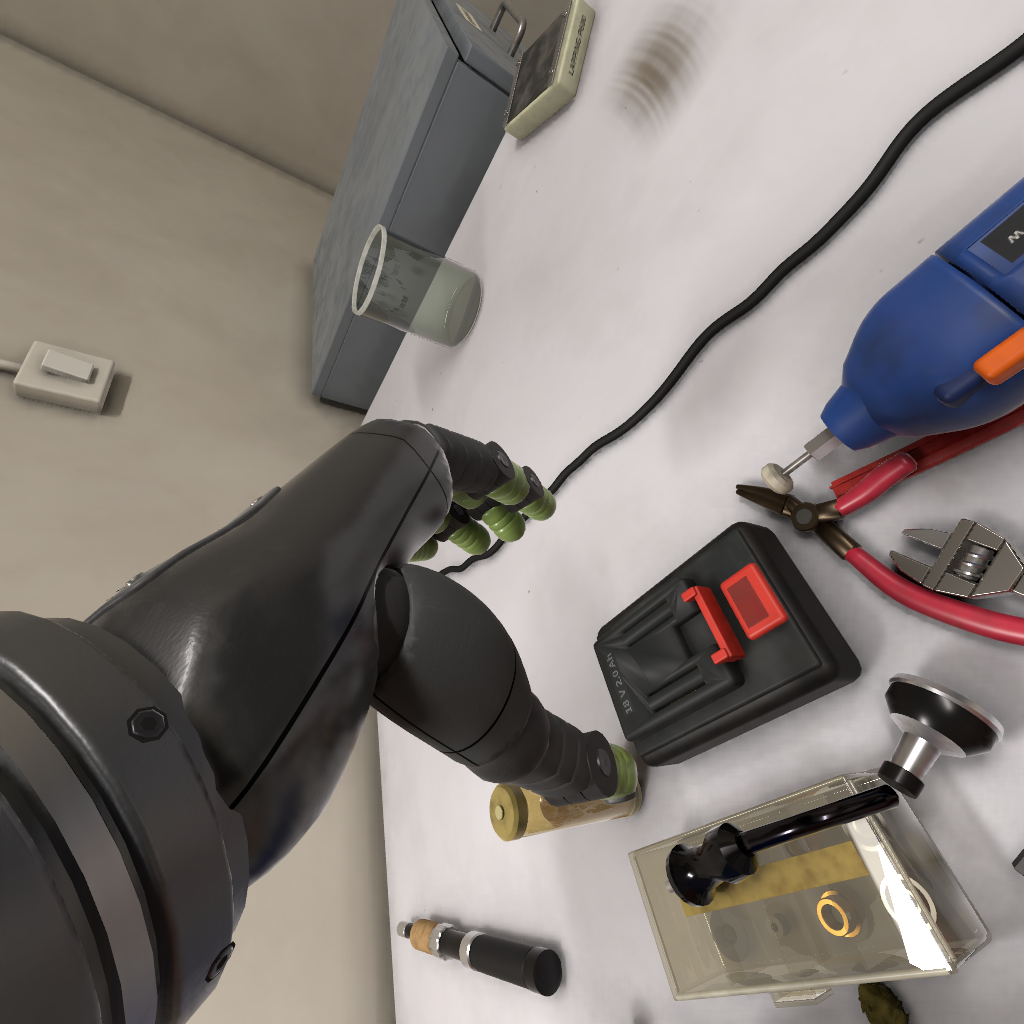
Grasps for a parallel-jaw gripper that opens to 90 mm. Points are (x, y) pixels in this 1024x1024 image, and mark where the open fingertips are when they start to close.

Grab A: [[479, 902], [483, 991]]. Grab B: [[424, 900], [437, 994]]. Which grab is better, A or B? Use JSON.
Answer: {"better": "A", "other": "off_balance"}

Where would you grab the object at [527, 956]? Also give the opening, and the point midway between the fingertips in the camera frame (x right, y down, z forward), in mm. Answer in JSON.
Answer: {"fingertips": [[478, 908], [483, 984]], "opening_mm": 41, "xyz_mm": [-21, 292, 352]}

